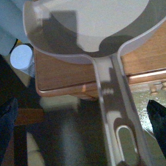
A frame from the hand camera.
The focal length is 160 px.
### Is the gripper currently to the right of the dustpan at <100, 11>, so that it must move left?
nope

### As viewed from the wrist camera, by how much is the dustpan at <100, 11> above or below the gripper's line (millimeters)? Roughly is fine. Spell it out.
up: eighteen millimetres

